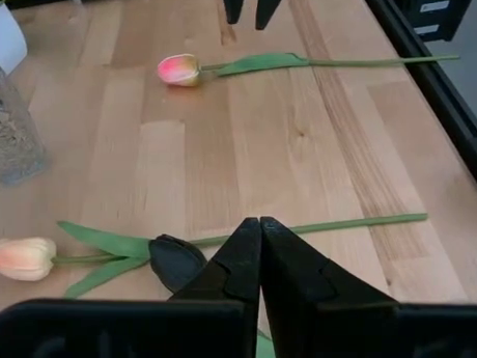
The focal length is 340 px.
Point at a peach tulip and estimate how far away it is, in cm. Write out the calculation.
Pixel: (21, 256)
Endpoints: (21, 239), (21, 280)
Apparent span = 280 − 239 = 41 px
True span ≈ 3.1 cm
Distance from the camera = focal length × true span / apparent span = 340 × 3.1 / 41 = 25.7 cm
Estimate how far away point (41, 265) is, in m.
0.253
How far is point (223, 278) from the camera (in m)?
0.066
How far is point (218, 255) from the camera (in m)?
0.077
